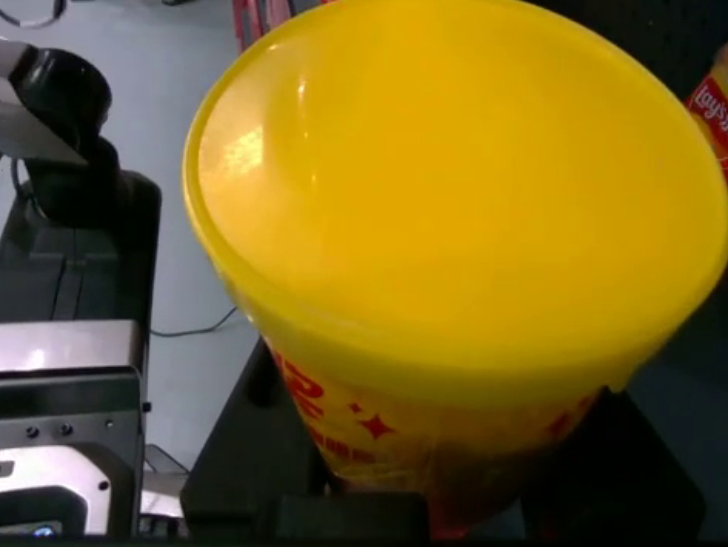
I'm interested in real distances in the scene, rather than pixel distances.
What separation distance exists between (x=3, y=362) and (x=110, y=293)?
0.111 metres

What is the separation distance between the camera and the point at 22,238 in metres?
0.549

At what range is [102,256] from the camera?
554mm

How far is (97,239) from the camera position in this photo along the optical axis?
0.566 meters

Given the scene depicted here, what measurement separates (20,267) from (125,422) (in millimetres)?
207

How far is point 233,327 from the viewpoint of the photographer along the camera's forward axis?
1.508 m

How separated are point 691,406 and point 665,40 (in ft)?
1.076

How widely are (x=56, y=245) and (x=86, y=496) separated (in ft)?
0.890

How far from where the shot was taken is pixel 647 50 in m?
0.464

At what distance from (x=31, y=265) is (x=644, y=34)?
0.660 m

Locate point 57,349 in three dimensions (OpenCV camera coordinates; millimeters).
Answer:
(-295, 73, 483)

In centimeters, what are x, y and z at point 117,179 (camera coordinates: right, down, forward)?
(-28.2, -10.8, 57.5)

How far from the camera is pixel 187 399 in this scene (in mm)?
1373

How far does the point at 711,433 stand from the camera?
0.307 metres

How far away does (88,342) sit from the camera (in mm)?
491

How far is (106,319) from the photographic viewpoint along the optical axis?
511 millimetres

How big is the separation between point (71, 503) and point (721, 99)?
574 mm

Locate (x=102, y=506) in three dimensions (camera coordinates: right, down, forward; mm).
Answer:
(-225, 200, 429)
